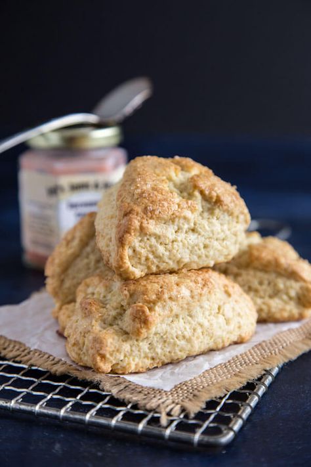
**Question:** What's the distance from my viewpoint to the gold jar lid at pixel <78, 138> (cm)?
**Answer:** 63.7 cm

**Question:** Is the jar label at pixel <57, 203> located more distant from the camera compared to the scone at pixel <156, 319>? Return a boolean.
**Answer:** true

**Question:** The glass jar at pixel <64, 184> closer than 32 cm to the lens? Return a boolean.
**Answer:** false

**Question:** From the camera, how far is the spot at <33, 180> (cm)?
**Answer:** 64.6 cm

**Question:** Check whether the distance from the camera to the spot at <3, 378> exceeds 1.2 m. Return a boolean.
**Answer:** false

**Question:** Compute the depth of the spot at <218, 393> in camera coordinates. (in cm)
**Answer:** 46.8 cm

